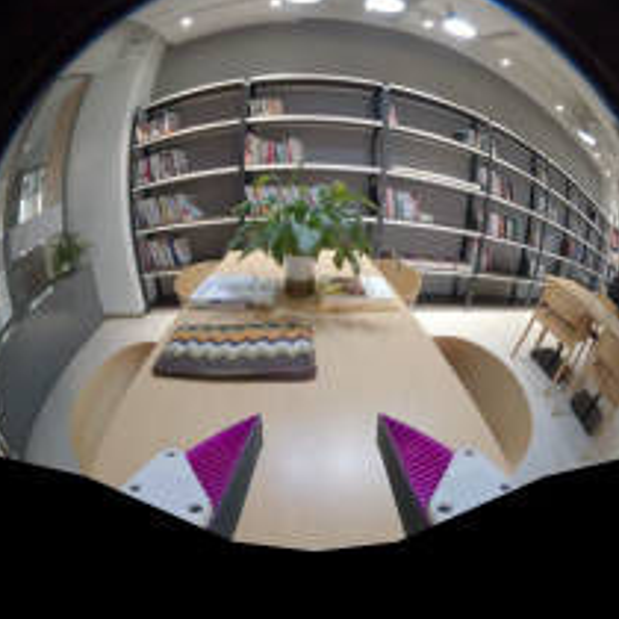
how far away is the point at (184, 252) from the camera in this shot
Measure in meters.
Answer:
~2.15 metres
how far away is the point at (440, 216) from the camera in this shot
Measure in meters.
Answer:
~2.19 metres
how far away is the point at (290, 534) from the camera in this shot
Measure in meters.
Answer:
~0.22 metres
